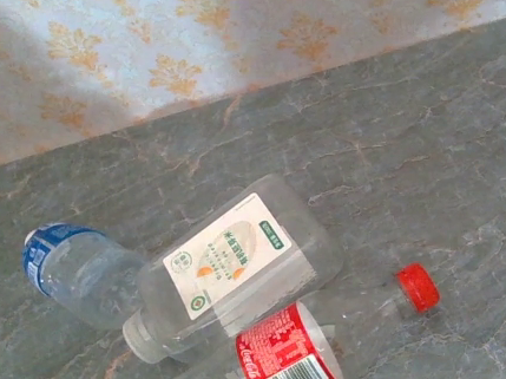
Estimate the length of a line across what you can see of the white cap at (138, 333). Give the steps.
True size ≈ 3.8 cm
Endpoints: (129, 317), (155, 362)
Apparent size = √((155 − 129)² + (362 − 317)²) = 52 px
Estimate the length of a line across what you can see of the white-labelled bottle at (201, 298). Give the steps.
True size ≈ 16.1 cm
Endpoints: (133, 349), (313, 215)
Apparent size = √((313 − 133)² + (349 − 215)²) = 224 px
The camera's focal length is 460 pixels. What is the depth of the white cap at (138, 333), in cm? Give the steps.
Depth = focal length × true size ÷ apparent size = 460 × 3.8 ÷ 52 = 33.6 cm
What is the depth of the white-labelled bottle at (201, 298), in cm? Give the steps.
Depth = focal length × true size ÷ apparent size = 460 × 16.1 ÷ 224 = 33.1 cm
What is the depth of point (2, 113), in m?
0.51
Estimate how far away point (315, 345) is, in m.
0.27
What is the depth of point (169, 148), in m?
0.48
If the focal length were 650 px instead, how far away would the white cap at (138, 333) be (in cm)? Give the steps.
Depth = focal length × true size ÷ apparent size = 650 × 3.8 ÷ 52 = 47.5 cm
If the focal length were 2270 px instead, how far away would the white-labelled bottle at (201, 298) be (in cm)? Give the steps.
Depth = focal length × true size ÷ apparent size = 2270 × 16.1 ÷ 224 = 163.2 cm
